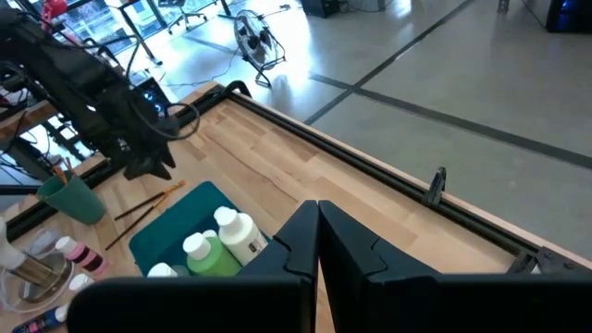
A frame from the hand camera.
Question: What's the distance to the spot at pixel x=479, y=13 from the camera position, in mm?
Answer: 2576

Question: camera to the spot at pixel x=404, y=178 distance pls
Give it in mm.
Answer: 535

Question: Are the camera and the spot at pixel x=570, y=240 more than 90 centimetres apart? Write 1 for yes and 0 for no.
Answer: 1

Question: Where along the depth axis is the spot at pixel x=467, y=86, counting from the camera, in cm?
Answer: 197

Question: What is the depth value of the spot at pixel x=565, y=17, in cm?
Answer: 201

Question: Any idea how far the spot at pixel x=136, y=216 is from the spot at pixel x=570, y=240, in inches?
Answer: 61

